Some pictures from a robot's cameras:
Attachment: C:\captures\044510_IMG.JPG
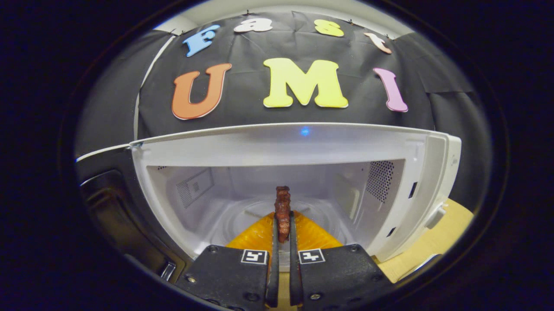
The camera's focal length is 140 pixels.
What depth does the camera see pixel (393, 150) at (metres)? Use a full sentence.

From the viewpoint of this photo, pixel (393, 150) is 0.087 m away.

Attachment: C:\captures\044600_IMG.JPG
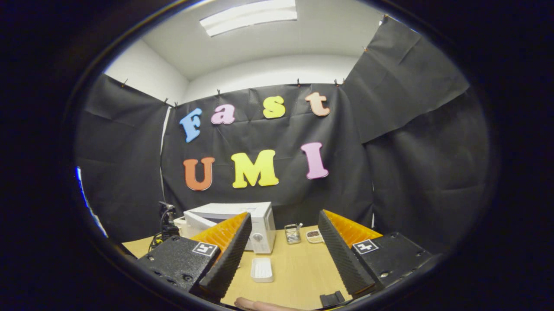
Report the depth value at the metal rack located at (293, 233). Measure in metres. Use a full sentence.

The picture puts the metal rack located at (293, 233) at a depth of 0.661 m.

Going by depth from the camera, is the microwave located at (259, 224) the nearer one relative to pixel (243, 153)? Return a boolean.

True

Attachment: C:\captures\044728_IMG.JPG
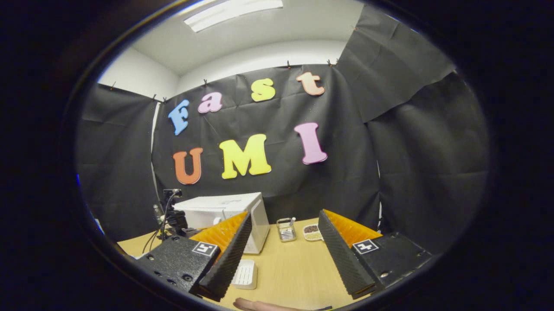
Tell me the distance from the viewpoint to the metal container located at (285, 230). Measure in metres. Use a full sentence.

Relative to the camera, the metal container located at (285, 230) sits at a depth of 0.587 m.

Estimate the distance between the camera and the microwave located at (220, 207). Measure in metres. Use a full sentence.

From the lens, the microwave located at (220, 207) is about 0.466 m away.

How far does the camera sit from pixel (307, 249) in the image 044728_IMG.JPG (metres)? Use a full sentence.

Pixel (307, 249) in the image 044728_IMG.JPG appears at a camera distance of 0.425 m.

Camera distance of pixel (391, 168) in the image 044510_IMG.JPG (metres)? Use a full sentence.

The distance from the camera to pixel (391, 168) in the image 044510_IMG.JPG comes out to 0.120 m.

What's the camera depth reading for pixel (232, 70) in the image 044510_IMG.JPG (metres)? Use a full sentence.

From the lens, pixel (232, 70) in the image 044510_IMG.JPG is about 0.451 m away.

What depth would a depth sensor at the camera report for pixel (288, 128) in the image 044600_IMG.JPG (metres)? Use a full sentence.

Judging by eye, pixel (288, 128) in the image 044600_IMG.JPG is 1.074 m from the camera.

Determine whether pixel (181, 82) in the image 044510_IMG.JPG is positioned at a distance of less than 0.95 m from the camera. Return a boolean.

True

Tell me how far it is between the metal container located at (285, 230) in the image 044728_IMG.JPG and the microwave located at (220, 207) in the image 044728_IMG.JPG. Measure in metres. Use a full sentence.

Between the metal container located at (285, 230) in the image 044728_IMG.JPG and the microwave located at (220, 207) in the image 044728_IMG.JPG, the distance is 0.334 m.

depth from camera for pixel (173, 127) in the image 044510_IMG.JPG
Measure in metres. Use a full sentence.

Pixel (173, 127) in the image 044510_IMG.JPG lies at roughly 0.438 m from the camera.

